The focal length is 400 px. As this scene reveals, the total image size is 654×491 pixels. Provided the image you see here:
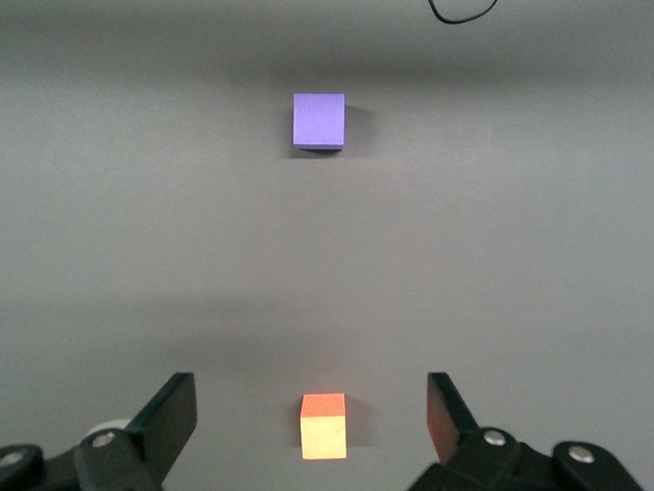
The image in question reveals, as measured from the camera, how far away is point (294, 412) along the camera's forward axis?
0.585 meters

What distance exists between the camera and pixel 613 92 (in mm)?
514

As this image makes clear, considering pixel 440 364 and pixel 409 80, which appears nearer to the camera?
pixel 409 80

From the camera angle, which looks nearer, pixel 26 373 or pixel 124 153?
pixel 124 153

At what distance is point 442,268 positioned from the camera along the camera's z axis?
550 millimetres

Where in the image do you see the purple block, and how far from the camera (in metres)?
(319, 121), 0.471 metres

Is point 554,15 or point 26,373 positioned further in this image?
point 26,373

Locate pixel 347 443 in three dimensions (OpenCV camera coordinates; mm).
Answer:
(27, 295, 591)

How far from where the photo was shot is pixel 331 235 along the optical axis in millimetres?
546

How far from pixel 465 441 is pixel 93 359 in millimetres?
615

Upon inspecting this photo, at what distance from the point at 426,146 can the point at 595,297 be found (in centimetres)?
32.1

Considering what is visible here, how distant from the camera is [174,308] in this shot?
1.849ft

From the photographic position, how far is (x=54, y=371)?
580 millimetres

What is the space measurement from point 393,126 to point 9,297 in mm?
595

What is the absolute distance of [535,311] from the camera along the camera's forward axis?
55.7cm

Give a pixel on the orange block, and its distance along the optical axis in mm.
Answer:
(324, 426), 535 mm

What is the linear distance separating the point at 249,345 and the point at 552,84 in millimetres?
543

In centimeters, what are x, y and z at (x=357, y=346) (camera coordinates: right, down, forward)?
(3.9, 14.2, 56.8)

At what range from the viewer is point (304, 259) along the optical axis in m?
0.551
